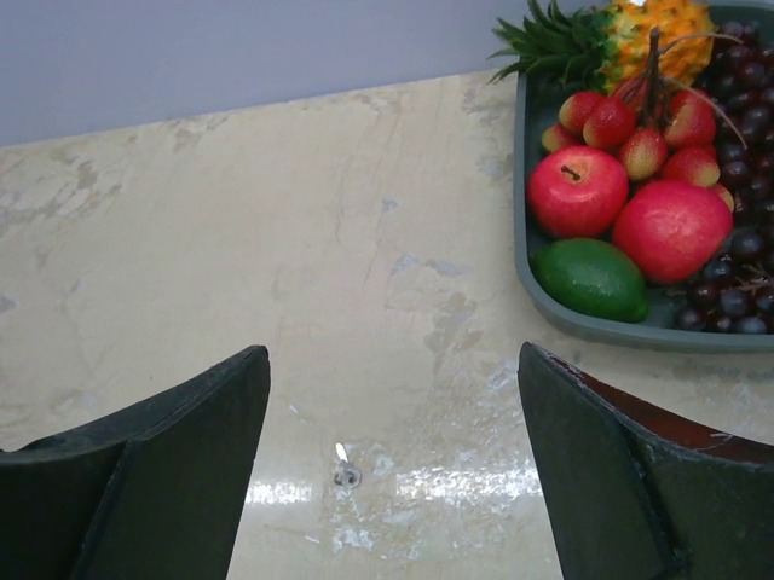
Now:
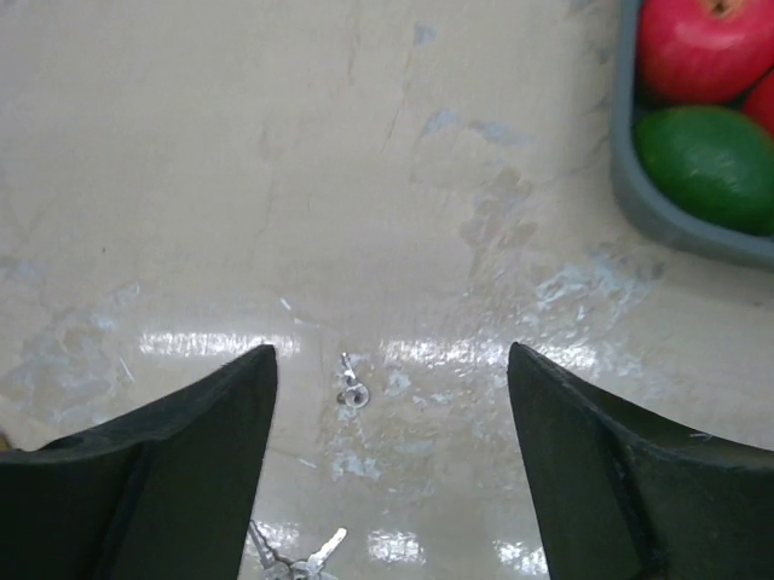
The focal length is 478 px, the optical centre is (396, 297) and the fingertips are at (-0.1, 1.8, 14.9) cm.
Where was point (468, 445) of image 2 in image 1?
[443, 511]
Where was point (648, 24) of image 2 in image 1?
[533, 190]
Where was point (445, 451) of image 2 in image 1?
[425, 518]
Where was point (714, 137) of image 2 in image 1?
[583, 258]
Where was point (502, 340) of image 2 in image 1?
[463, 422]
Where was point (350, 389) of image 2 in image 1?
[345, 471]
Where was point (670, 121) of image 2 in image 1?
[555, 250]
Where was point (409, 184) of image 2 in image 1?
[384, 310]
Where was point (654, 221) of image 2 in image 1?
[563, 321]
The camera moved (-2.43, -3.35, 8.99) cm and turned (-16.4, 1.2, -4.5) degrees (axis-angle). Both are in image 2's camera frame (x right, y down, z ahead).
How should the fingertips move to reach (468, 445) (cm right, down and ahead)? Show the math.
In image 1: (443, 511)
Lens distortion: small
With the camera's turn undone = (443, 511) rotated by (16.4, -1.2, 4.5) degrees = (419, 364)
Disparity in y = 364 - 445 = -81 px
Pixels from centre = 364 - 297 = 67 px
Depth = (focal length * move down - pixels from centre * move ahead) / disparity = (478 * (-3.35) - 67 * 8.99) / (-81) = (-1601.3 - 602.33) / (-81) = -2203.63 / (-81) = 27.2 cm
Right of the camera = (x - centre x) * depth / focal length = (468 - 396) * 27.2 / 478 = 4.1 cm
Down from the camera = (y - centre y) * depth / focal length = (445 - 297) * 27.2 / 478 = 8.4 cm
Offset = (right, down, depth) - fingertips = (4.1, 8.4, 27.2) - (-0.1, 1.8, 14.9) = (4.2, 6.6, 12.3) cm
Between the fingers? no
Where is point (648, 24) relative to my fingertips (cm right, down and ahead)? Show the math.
In image 1: (533, 190)
Lens distortion: small
With the camera's turn undone = (533, 190) rotated by (16.4, -1.2, 4.5) degrees = (551, 46)
Disparity in x = 551 - 648 = -97 px
Pixels from centre = 551 - 396 = 155 px
Depth = (focal length * move right - pixels from centre * move ahead) / disparity = (478 * (-2.43) - 155 * 8.99) / (-97) = (-1161.54 - 1393.45) / (-97) = -2554.99 / (-97) = 26.3 cm
Right of the camera ~ 14.1 cm
Down from the camera ~ -15.3 cm
Offset = (right, down, depth) - fingertips = (14.1, -15.3, 26.3) - (-0.1, 1.8, 14.9) = (14.2, -17.1, 11.4) cm
Between the fingers? no
